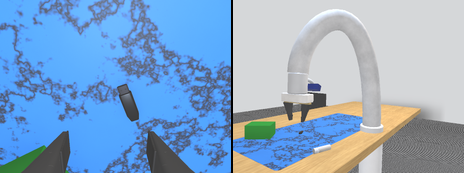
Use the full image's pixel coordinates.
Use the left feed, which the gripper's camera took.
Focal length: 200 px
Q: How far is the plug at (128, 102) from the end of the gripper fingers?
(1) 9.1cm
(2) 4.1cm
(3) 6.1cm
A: 2
